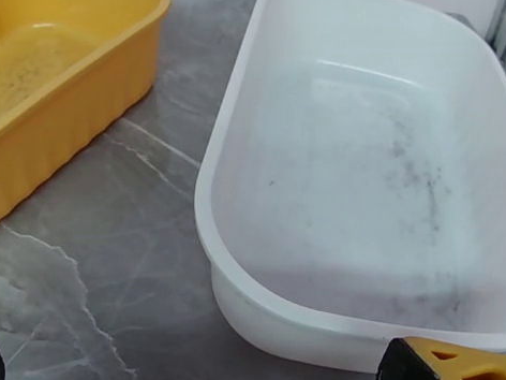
how far sideways is the white tray located at 284,322 from the tool tip
(Unit: millimeters)
Answer:
right 27
Is the target, the yellow tray located at 16,172, left or right of where the fingers are?
Answer:
left
Would the yellow tray located at 16,172 remain out ahead of the end effector after it moves 300 mm forward? (yes/no)
Answer:
No.
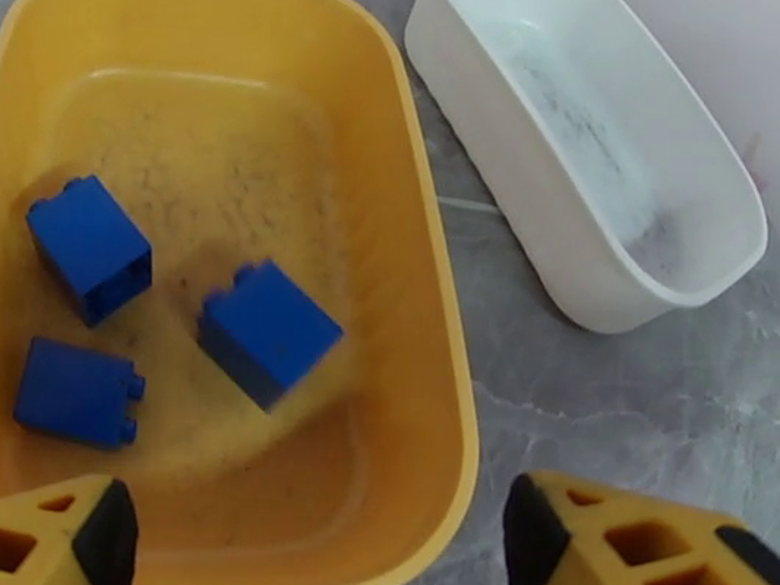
how far sideways is the yellow tray located at 422,228 from the tool tip
(Unit: millimeters)
Answer:
right 33
Would the yellow tray located at 422,228 remain out ahead of the end effector after it moves 300 mm forward? (yes/no)
Answer:
No.
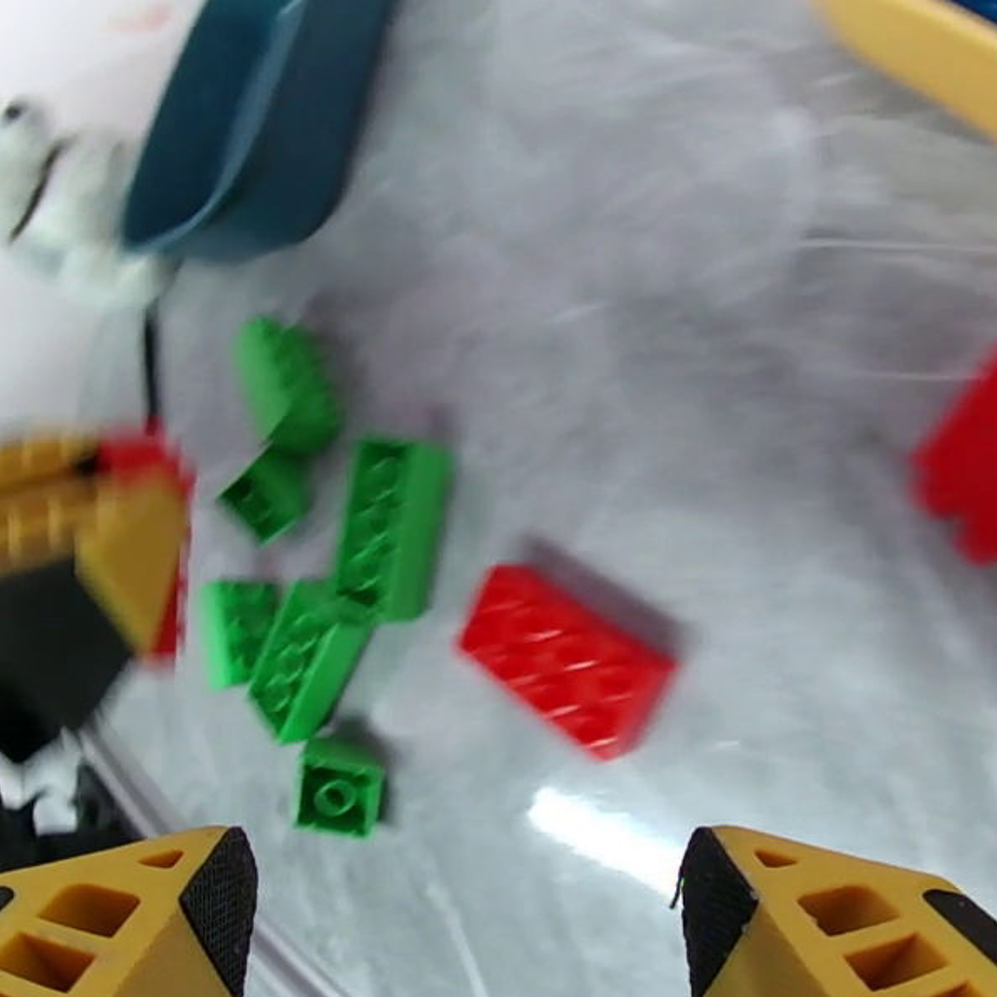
how far sideways is the flat red brick located at 568,658 from the tool tip
(Unit: millimeters)
Answer:
right 28
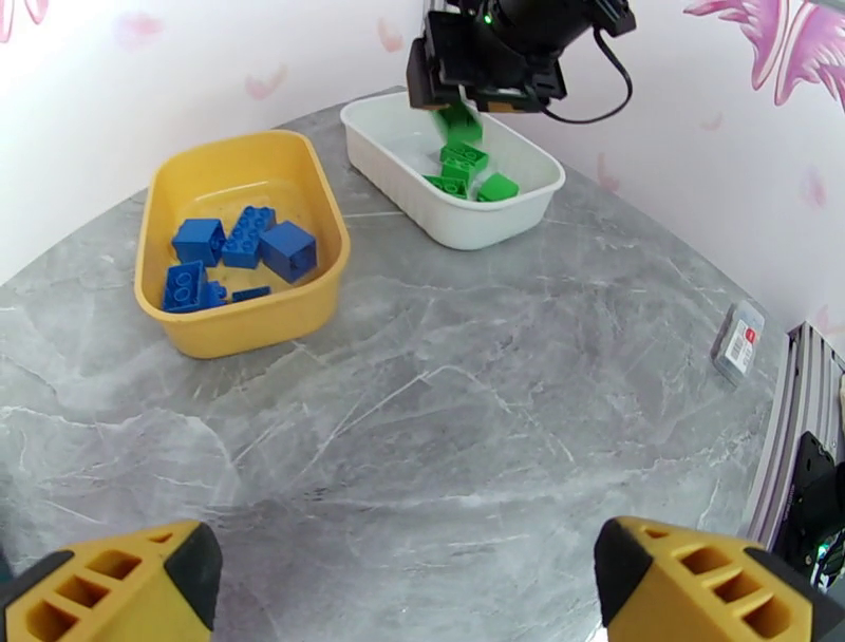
how far sideways is the small labelled tag located at 739,341 from the tool tip
(Unit: millimeters)
Answer:
right 335
